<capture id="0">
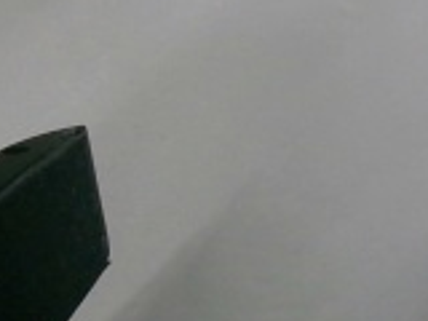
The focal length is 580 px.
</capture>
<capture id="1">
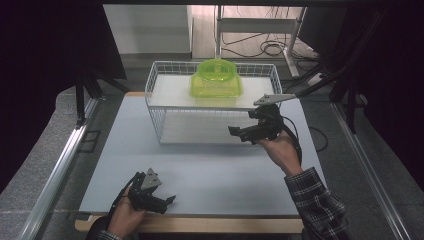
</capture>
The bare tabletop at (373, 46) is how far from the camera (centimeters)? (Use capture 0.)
Approximately 13.2 cm
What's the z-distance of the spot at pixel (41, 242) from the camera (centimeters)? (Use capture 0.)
Approximately 7.5 cm
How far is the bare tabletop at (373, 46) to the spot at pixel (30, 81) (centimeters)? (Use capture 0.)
Approximately 8.1 cm
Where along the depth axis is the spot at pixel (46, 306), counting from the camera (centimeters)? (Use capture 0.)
Approximately 7.7 cm
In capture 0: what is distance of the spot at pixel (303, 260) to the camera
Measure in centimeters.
Approximately 11.4 cm
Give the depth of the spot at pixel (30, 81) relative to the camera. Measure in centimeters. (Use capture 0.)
Approximately 14.9 cm
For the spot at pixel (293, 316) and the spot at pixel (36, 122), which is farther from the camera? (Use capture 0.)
The spot at pixel (36, 122)
